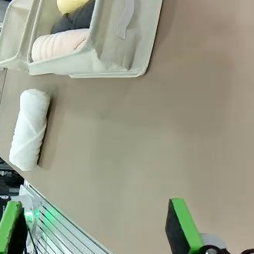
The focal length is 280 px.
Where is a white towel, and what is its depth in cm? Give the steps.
Location: (30, 129)
Endpoints: (22, 170), (37, 90)
Apparent span = √((37 − 22)² + (170 − 90)²) = 81 px
Real span ≈ 22.0 cm
Distance from the camera = focal length × real span / apparent span = 280 × 22.0 / 81 = 76.0 cm
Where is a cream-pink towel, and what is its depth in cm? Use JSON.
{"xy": [57, 46], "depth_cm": 50.1}
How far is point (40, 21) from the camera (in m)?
0.60
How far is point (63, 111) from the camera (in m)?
0.68
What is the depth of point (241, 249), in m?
0.28
